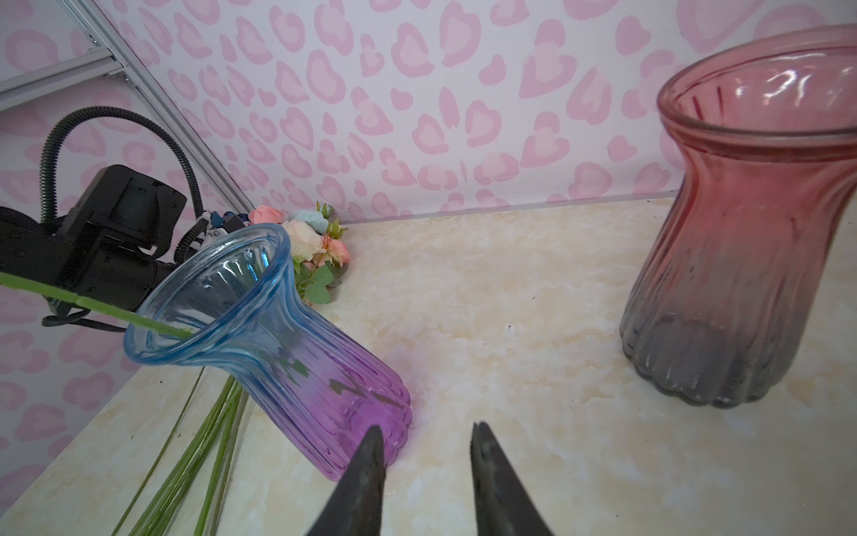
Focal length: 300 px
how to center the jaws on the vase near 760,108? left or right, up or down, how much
The lateral and vertical move bringing the gripper in line with the vase near 760,108 is 18.4cm to the right and 8.8cm up.
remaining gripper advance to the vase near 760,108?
Along the gripper's pointing direction, the vase near 760,108 lies ahead of the fingertips by 11.8cm.
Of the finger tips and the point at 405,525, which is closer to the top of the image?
The finger tips are nearer the top of the image than the point at 405,525.
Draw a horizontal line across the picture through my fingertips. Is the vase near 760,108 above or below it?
The vase near 760,108 appears above the fingertips in the picture.
